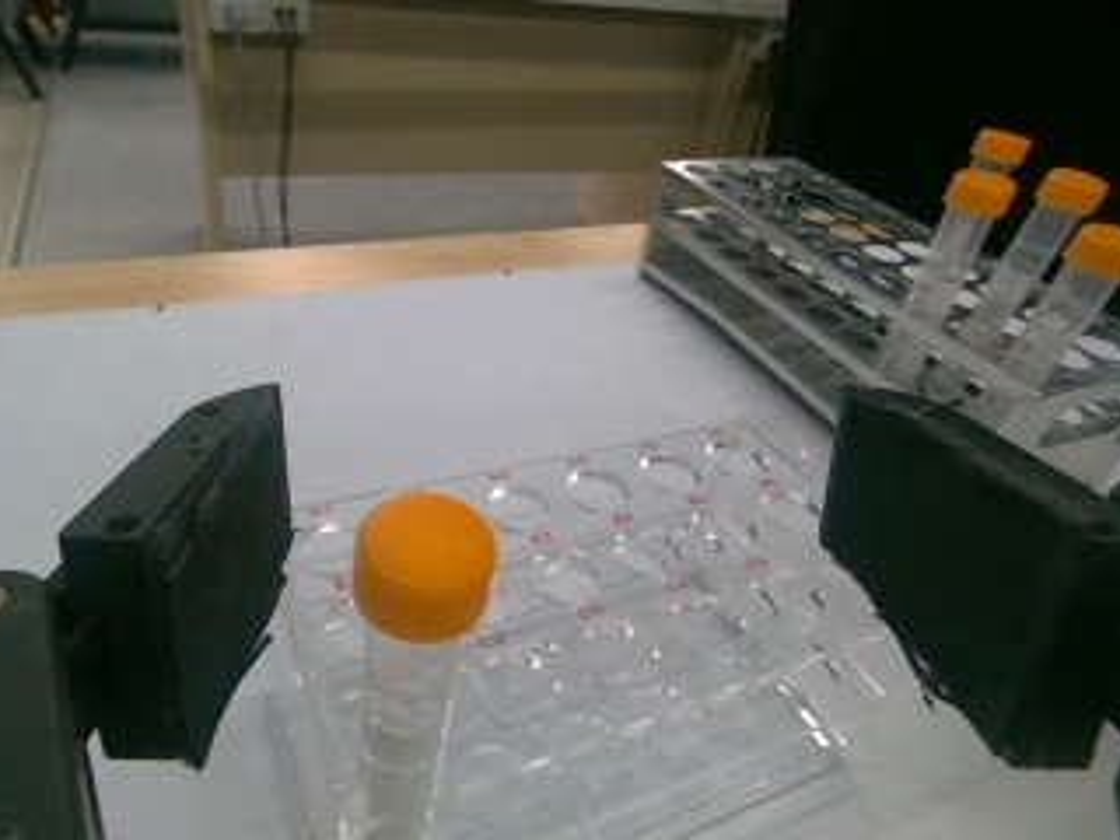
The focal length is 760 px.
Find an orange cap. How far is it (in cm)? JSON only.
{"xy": [425, 540], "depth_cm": 11.0}
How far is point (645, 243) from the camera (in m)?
0.465
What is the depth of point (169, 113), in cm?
294.2
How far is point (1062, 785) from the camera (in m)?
0.223
